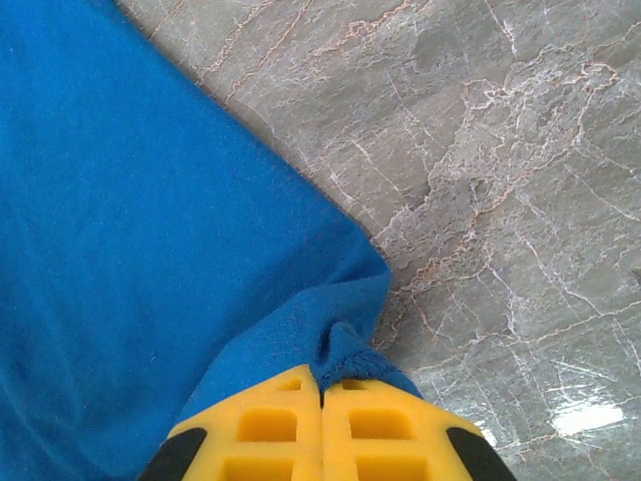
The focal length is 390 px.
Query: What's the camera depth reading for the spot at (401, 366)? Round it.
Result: 15 cm.
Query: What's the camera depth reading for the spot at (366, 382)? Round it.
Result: 8 cm.
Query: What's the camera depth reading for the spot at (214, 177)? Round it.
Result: 16 cm.
